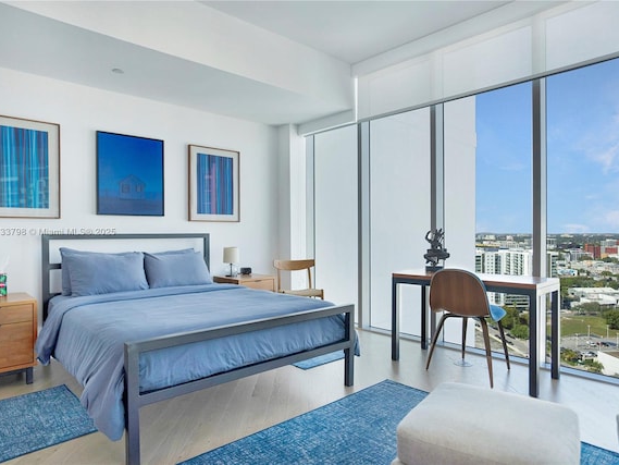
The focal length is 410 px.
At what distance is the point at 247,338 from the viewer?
8.42ft

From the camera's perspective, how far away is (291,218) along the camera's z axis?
18.0ft

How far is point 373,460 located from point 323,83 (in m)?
3.68

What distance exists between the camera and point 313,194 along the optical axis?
18.5 feet

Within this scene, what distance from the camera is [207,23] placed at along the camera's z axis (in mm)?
3555

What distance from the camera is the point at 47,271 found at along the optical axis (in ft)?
12.5

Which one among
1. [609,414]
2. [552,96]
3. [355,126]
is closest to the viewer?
[609,414]

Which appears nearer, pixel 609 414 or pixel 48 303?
pixel 609 414

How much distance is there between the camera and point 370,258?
4.96 metres

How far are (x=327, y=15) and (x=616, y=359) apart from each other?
369 cm

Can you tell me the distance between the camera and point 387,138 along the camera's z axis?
4.73m

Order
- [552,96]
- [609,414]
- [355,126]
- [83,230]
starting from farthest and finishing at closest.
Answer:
[355,126] > [83,230] > [552,96] > [609,414]

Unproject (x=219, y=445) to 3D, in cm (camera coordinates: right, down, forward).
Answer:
(-48, 114, 223)

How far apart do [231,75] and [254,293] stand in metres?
1.98

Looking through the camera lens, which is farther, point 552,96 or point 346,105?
point 346,105

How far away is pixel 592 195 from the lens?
3194mm

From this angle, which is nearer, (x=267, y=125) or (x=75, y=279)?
(x=75, y=279)

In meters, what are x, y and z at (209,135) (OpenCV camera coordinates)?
(-1.20, -1.16, 4.99)

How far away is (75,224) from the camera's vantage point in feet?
13.2

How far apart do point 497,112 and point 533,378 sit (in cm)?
235

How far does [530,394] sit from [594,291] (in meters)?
1.07

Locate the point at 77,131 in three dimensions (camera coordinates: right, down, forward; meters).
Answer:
(-2.21, -0.97, 4.02)

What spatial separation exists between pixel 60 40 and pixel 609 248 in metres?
4.46
